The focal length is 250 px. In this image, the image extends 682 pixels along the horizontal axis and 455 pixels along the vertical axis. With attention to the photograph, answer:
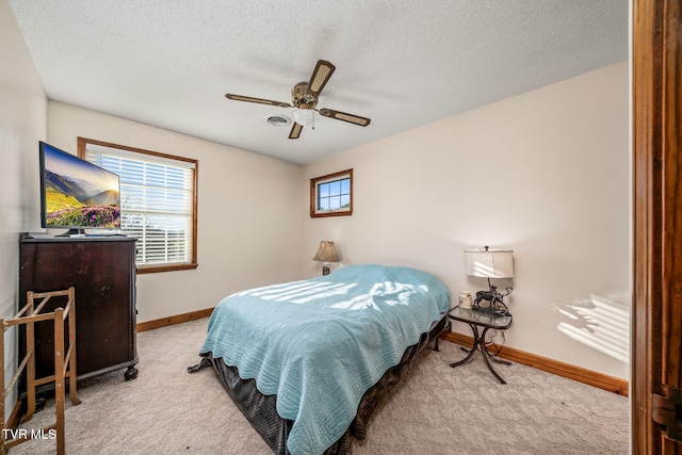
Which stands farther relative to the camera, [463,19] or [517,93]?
[517,93]

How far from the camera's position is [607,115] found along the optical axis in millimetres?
2023

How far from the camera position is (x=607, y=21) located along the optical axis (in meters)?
1.61

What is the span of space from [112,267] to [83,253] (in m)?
0.21

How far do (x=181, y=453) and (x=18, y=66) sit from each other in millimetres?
2713

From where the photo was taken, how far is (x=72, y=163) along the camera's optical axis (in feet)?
6.35

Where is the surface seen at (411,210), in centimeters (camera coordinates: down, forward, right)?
(-22, 321, 92)

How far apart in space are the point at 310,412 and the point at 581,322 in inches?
92.8

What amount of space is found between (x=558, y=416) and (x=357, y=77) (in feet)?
9.63

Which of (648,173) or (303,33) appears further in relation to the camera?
(303,33)

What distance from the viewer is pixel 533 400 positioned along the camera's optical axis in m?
1.83

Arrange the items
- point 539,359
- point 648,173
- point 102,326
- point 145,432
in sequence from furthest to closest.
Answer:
1. point 539,359
2. point 102,326
3. point 145,432
4. point 648,173

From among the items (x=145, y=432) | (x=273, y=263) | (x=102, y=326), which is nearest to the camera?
(x=145, y=432)

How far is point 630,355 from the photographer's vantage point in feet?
1.49

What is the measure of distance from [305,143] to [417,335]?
292 cm

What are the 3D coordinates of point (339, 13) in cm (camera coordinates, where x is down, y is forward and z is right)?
(-134, 154, -1)

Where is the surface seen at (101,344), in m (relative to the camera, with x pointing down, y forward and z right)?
(0.90, 1.90, -1.84)

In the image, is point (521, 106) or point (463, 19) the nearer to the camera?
point (463, 19)

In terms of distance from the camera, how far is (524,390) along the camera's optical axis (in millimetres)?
1941

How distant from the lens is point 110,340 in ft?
6.36

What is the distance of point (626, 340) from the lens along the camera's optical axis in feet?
6.28

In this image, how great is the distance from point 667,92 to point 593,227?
2.30 metres

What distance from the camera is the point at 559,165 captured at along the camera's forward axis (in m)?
2.22
